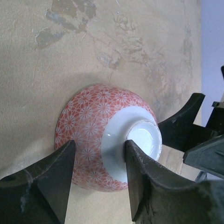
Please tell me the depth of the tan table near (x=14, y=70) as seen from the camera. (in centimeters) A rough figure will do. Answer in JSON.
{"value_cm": 14}
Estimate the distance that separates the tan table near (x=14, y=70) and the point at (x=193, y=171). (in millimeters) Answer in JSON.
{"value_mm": 582}
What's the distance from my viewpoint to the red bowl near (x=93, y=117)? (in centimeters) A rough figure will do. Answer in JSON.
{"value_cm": 15}
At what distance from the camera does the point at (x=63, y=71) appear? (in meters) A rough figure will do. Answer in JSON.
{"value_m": 0.17}
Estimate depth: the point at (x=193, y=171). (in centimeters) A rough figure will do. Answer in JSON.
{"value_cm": 56}
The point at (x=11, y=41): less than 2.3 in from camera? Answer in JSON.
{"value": false}
